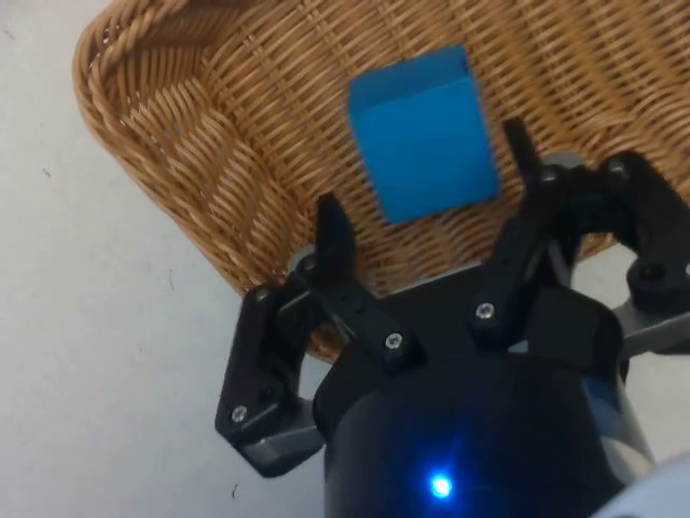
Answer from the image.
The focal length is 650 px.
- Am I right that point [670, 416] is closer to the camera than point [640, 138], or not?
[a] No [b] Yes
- [a]
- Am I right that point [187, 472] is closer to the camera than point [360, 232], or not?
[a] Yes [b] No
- [b]
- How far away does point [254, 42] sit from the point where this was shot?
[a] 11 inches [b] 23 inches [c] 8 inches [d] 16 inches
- [a]
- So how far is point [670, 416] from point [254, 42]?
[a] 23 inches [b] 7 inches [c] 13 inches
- [c]
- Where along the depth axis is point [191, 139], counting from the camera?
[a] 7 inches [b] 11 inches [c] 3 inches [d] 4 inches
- [b]
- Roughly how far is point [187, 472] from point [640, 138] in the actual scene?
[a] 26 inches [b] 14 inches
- [b]
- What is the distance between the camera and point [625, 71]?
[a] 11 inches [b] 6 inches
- [a]
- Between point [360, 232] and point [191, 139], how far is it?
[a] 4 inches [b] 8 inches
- [a]
